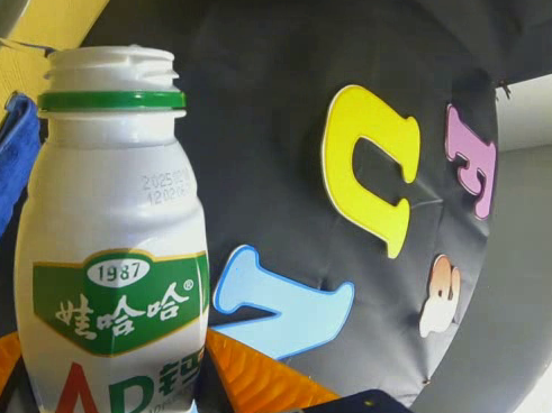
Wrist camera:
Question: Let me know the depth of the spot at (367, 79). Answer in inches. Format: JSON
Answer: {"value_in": 28.4}

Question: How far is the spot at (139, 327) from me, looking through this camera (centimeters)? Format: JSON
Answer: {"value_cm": 7.7}

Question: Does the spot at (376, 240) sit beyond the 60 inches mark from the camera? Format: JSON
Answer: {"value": false}

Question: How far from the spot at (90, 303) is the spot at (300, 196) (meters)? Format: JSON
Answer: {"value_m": 0.539}

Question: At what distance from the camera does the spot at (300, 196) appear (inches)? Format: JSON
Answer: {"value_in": 23.7}

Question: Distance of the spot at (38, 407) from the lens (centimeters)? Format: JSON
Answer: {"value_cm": 8.8}

